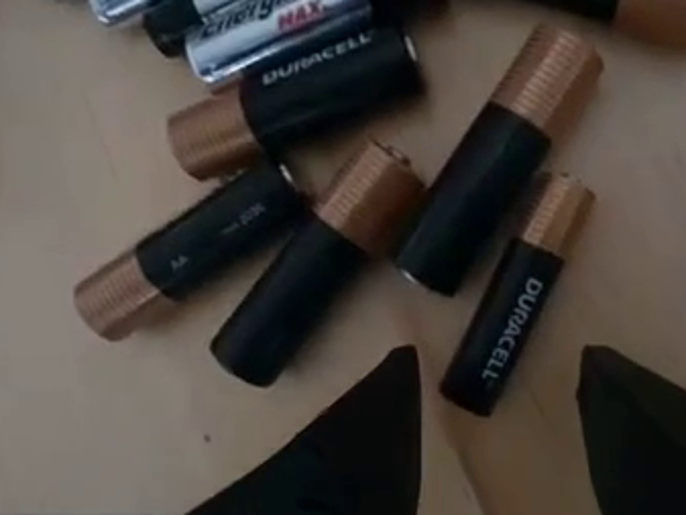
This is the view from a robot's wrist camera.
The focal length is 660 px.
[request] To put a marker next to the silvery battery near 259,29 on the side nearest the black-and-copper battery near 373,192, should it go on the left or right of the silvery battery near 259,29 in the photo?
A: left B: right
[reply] B
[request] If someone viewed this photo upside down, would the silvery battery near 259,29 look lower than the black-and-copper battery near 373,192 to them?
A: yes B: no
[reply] A
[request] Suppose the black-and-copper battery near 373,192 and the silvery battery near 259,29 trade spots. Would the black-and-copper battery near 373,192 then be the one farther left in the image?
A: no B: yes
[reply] B
